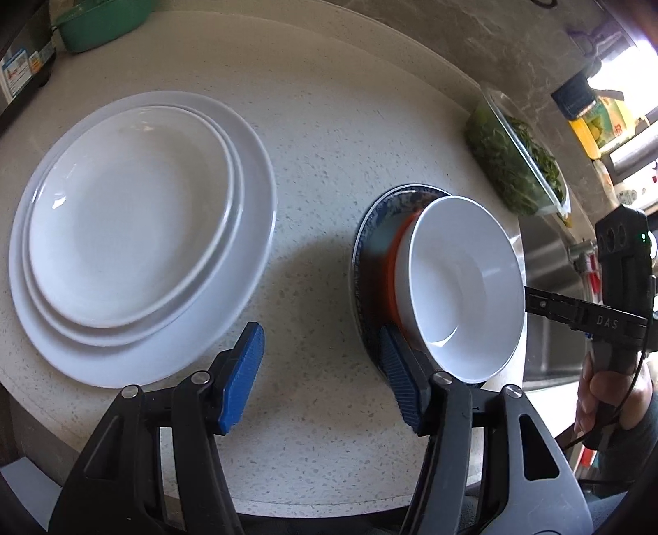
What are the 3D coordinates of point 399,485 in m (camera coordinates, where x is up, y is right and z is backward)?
(-0.195, 0.069, -0.164)

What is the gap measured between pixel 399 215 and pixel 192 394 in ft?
0.522

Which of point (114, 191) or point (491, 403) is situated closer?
point (491, 403)

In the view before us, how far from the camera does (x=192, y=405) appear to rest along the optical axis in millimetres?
60

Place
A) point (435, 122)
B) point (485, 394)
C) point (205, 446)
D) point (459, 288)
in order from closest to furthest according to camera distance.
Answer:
point (205, 446)
point (485, 394)
point (459, 288)
point (435, 122)

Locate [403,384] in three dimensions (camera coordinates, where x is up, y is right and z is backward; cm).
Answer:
(-4.2, 3.0, -8.6)

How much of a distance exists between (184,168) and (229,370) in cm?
15.0

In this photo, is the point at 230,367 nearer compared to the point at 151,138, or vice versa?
the point at 230,367

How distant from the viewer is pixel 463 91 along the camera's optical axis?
36.8 cm

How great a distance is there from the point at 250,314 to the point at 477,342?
0.176 metres

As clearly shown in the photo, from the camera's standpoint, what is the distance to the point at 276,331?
169mm

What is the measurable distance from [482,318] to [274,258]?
17.7 centimetres

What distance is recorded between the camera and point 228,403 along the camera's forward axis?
6.8 centimetres

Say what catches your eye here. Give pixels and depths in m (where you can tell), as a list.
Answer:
- white bowl (464, 284): 0.192 m
- patterned plate (369, 230): 0.155 m
- orange bowl (390, 280)

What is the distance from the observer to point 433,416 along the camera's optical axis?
0.065 metres

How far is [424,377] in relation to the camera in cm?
7.9

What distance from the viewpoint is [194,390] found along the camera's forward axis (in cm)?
6.7

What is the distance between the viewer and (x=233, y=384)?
0.248 ft
